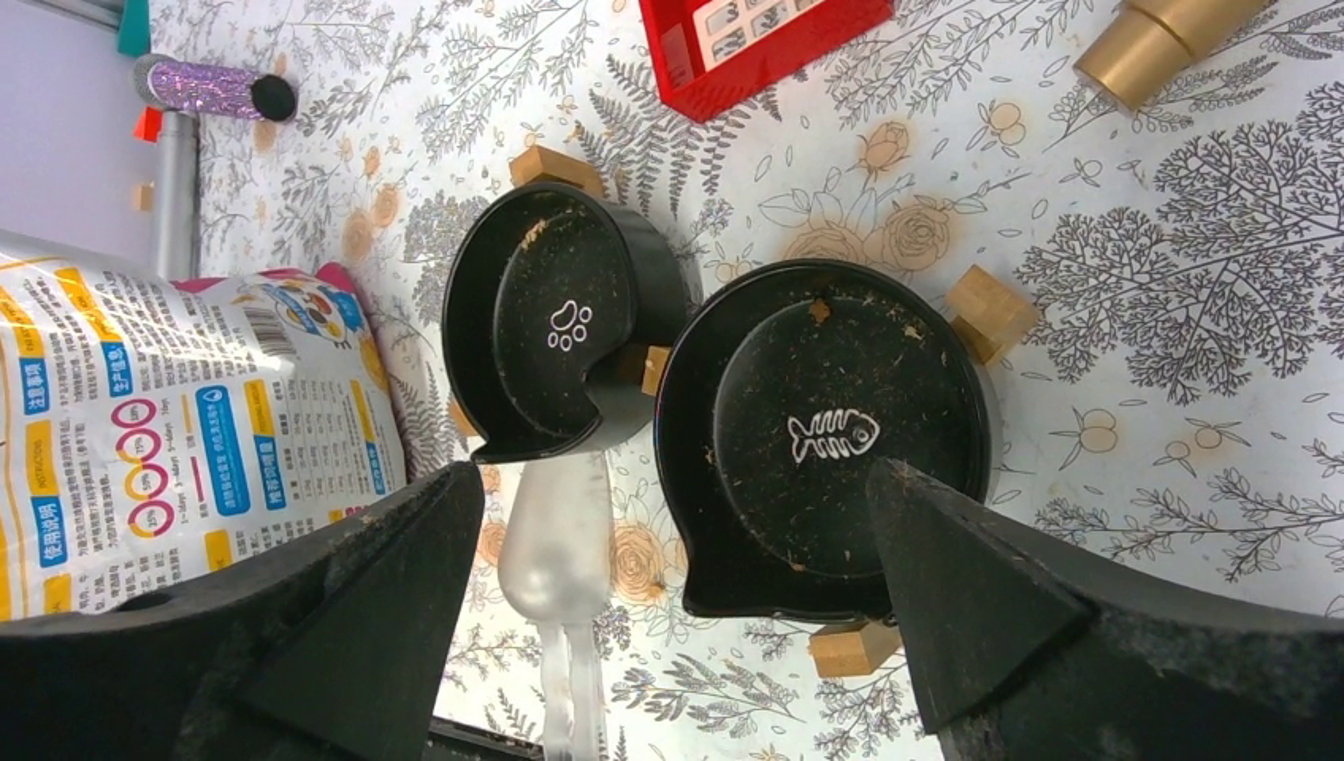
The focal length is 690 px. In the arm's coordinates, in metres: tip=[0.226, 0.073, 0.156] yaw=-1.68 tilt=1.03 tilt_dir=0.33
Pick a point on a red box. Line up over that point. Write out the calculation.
Red box: pixel (698, 91)
Spot straight below the gripper: (879, 440)
Error right in the image ≈ -0.080 m
Error up in the image ≈ 0.152 m
Image right, in the arm's axes = (cos(yaw), sin(yaw)) = (cos(-1.68), sin(-1.68)) = (-0.109, -0.994)
Image up, in the arm's axes = (-sin(yaw), cos(yaw)) = (0.994, -0.109)
Move = error right × image right + error up × image up = -0.080 × (-0.109, -0.994) + 0.152 × (0.994, -0.109) = (0.160, 0.063) m
New position = tip + move = (0.226, 0.073) + (0.160, 0.063) = (0.386, 0.136) m
Length of the move = √(0.160² + 0.063²) = 0.172 m
Lined up already (within 0.02 m)? 0.172 ≥ 0.02, so no
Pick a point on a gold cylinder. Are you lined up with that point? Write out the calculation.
Gold cylinder: pixel (1113, 62)
Spot straight below the gripper: (879, 440)
Error right in the image ≈ 0.076 m
Error up in the image ≈ 0.120 m
Image right, in the arm's axes = (cos(yaw), sin(yaw)) = (cos(-1.68), sin(-1.68)) = (-0.109, -0.994)
Image up, in the arm's axes = (-sin(yaw), cos(yaw)) = (0.994, -0.109)
Move = error right × image right + error up × image up = 0.076 × (-0.109, -0.994) + 0.120 × (0.994, -0.109) = (0.111, -0.089) m
New position = tip + move = (0.226, 0.073) + (0.111, -0.089) = (0.337, -0.016) m
Length of the move = √(0.111² + (-0.089)²) = 0.142 m
Lined up (within 0.02 m)? 0.142 ≥ 0.02, so no
